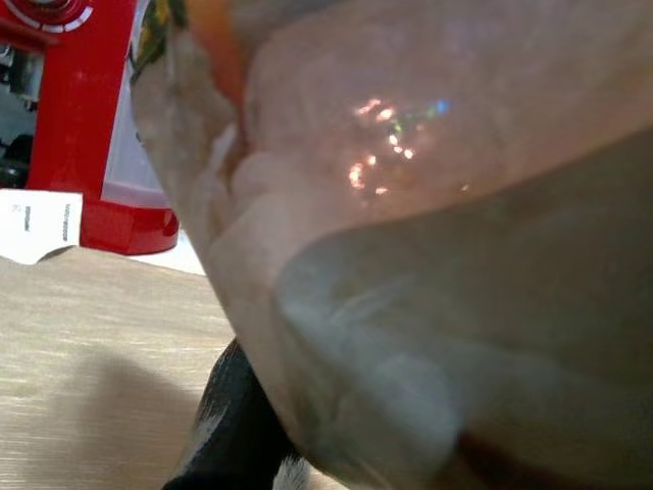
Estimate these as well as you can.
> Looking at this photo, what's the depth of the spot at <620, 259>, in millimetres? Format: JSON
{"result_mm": 43}
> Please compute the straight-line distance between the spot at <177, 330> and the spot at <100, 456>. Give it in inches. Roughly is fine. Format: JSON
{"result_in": 5}
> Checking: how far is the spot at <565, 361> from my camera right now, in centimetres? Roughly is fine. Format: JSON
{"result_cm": 4}
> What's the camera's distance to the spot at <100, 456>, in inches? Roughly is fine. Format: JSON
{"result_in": 6}
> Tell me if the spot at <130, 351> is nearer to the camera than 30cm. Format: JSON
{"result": true}
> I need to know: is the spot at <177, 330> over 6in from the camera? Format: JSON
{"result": true}
